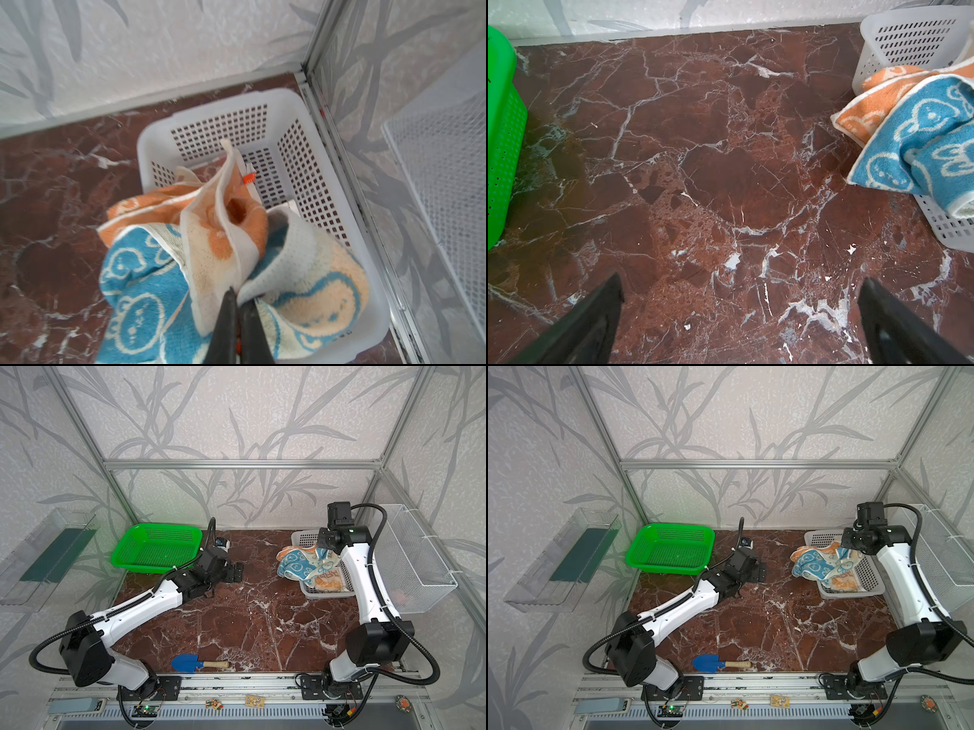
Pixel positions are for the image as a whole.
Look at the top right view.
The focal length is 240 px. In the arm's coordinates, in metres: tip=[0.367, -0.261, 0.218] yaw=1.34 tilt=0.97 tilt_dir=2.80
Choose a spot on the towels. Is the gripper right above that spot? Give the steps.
Towels: at (955, 149)
Spot straight below the gripper: (710, 294)
Error right in the picture ≈ 0.225 m
Error up in the picture ≈ 0.113 m
Picture right, in the arm's axes = (cos(yaw), sin(yaw)) = (cos(1.34), sin(1.34)) = (0.229, 0.973)
Picture up, in the arm's axes = (-sin(yaw), cos(yaw)) = (-0.973, 0.229)
Move = error right · picture right + error up · picture up = 0.225 · (0.229, 0.973) + 0.113 · (-0.973, 0.229) = (-0.058, 0.245) m
Target = tip + move = (0.367, -0.261) + (-0.058, 0.245) = (0.309, -0.016) m
Distance to move = √((-0.058)² + 0.245²) = 0.252 m
Lined up (within 0.02 m)? 0.252 ≥ 0.02, so no
